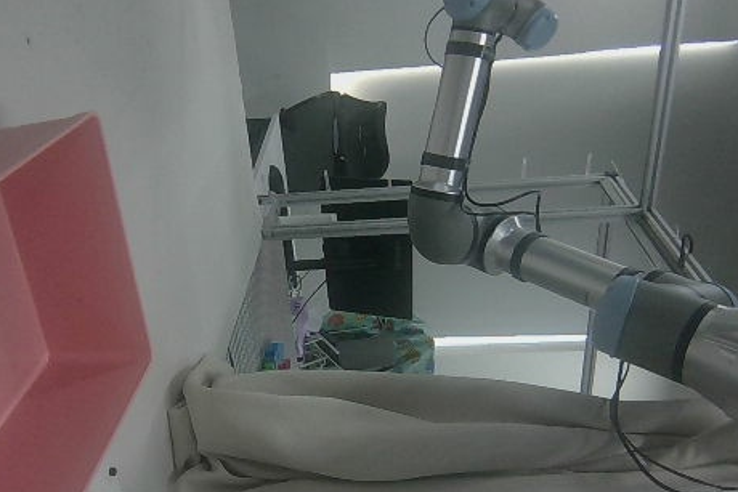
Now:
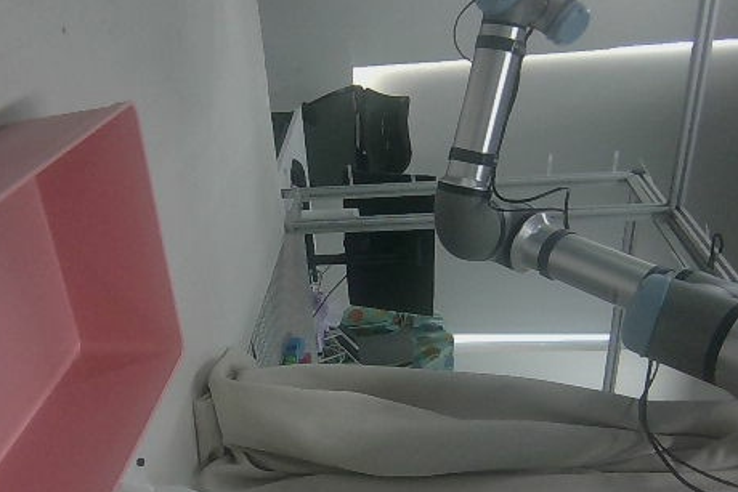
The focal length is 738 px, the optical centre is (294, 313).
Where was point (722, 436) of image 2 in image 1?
[692, 435]
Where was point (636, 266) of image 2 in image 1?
[606, 268]
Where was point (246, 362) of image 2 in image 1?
[221, 370]
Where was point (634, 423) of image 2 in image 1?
[606, 423]
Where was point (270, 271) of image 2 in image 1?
[247, 278]
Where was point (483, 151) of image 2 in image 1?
[455, 156]
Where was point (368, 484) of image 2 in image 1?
[344, 489]
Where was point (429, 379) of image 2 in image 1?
[403, 383]
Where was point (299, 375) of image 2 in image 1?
[274, 382]
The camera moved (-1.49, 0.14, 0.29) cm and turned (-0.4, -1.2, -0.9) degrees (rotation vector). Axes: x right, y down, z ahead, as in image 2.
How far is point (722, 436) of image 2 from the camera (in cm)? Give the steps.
Match in image 1: (692, 435)
Lens distortion: small
Corrected for the turn = (692, 435) rotated by (0.4, 1.2, 0.9) degrees = (710, 438)
Shift in x = 710 - 722 = -12 px
Pixels from centre = 710 - 294 = 416 px
Depth = (focal length × move right - pixels from centre × move ahead) / shift = (738 × (-1.49) - 416 × 0.29) / (-12) = (-1099.62 - 120.64) / (-12) = -1220.26 / (-12) = 101.7 cm
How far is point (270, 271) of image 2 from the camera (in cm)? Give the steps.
Match in image 1: (247, 278)
Lens distortion: small
Corrected for the turn = (247, 278) rotated by (0.4, 1.2, 0.9) degrees = (263, 272)
Shift in x = 263 - 270 = -7 px, too small to triangulate
Depth ≈ 167.0 cm
